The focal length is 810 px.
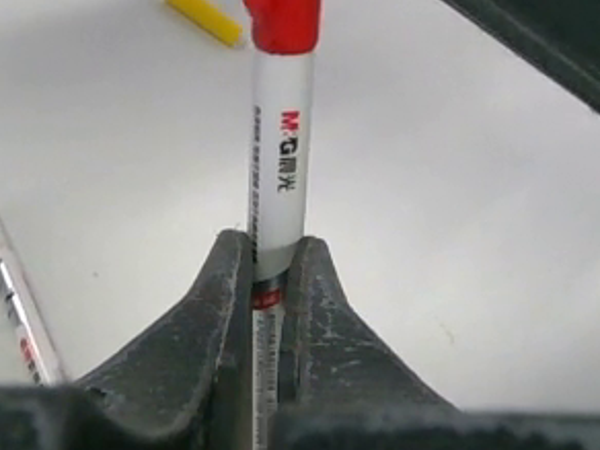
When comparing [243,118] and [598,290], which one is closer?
[243,118]

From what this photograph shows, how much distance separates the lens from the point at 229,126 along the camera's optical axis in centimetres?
37.6

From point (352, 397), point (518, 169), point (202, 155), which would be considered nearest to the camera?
point (352, 397)

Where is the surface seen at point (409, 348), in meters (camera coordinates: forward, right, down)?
(0.371, 0.050, 0.056)

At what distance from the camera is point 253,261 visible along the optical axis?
0.429ft

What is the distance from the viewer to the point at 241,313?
0.107 metres

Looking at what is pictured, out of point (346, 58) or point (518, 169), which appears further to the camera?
point (518, 169)

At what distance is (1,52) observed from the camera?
1.096 ft

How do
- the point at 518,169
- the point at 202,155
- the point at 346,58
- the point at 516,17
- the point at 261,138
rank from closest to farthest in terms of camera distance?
1. the point at 516,17
2. the point at 261,138
3. the point at 202,155
4. the point at 346,58
5. the point at 518,169

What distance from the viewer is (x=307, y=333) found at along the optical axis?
9.8cm

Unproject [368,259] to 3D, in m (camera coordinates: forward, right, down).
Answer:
(0.381, 0.033, 0.016)

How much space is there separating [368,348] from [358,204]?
0.992 ft

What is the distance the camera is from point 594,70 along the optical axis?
112 millimetres

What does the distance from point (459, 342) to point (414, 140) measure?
0.112 meters

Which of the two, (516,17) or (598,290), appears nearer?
(516,17)

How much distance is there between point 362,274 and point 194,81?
12.0 cm

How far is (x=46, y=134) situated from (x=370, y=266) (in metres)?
0.157

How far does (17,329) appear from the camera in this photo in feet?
0.932

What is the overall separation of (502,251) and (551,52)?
13.02 inches

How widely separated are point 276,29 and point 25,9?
10.46 inches

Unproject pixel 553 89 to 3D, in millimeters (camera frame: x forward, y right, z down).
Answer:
(523, 168, -90)

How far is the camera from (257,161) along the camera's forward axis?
13.3cm

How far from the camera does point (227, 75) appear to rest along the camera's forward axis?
38.9 centimetres
